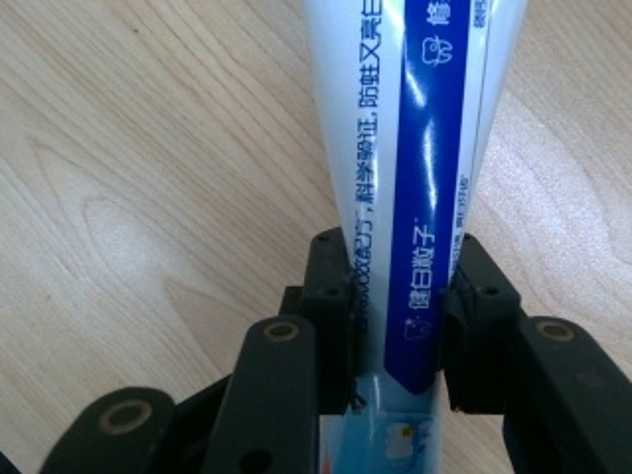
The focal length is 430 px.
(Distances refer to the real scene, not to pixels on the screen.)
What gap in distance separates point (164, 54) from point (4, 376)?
14.0 cm

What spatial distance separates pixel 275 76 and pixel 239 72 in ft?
0.043

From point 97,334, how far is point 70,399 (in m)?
0.029

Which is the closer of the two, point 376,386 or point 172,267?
point 376,386

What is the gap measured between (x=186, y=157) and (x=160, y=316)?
0.061 m

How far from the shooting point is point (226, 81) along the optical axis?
0.156 metres

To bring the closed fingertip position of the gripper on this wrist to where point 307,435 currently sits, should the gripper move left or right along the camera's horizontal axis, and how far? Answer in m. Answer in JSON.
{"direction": "left", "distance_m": 0.020}

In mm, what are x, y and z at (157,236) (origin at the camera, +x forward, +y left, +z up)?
(165, 58, 0)

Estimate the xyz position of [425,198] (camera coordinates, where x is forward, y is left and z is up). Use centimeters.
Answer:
(7.2, -1.9, 0.7)

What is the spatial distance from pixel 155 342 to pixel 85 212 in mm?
56

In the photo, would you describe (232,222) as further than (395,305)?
Yes

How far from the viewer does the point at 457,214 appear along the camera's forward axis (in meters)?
0.073

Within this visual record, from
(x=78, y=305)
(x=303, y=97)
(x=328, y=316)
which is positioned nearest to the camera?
(x=328, y=316)

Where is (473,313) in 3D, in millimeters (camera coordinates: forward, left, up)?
(71, -27, -13)

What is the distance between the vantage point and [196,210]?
0.162 metres

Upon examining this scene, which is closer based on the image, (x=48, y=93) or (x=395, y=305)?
(x=395, y=305)

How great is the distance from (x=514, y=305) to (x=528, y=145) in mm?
91

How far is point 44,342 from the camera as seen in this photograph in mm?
176

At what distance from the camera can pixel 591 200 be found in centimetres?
13.8

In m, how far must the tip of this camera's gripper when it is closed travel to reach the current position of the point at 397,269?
0.034

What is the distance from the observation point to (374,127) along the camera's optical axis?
0.070 metres

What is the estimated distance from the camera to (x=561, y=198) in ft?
0.458

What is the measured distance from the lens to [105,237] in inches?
6.62

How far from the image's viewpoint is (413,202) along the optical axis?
0.073m

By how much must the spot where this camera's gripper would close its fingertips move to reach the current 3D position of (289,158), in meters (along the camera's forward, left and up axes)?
(0.043, 0.028, 0.034)

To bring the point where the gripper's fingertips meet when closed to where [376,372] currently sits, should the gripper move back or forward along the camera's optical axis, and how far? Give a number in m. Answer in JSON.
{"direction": "back", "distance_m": 0.028}

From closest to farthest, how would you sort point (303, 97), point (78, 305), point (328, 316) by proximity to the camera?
1. point (328, 316)
2. point (303, 97)
3. point (78, 305)
